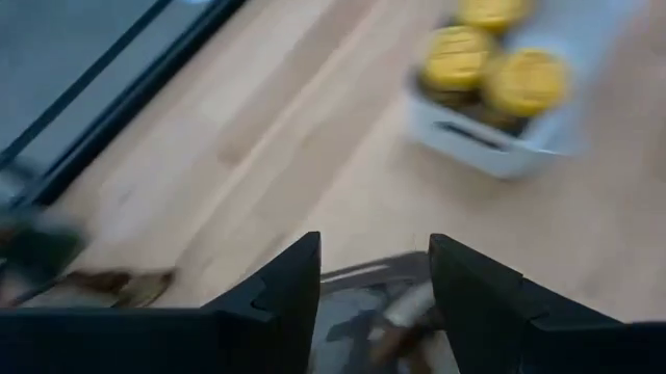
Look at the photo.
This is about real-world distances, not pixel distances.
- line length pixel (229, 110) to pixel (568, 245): 36.6 centimeters
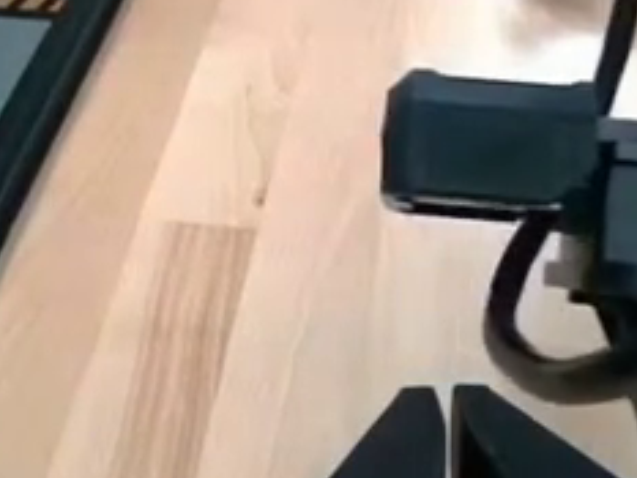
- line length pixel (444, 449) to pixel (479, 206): 6.0 centimeters
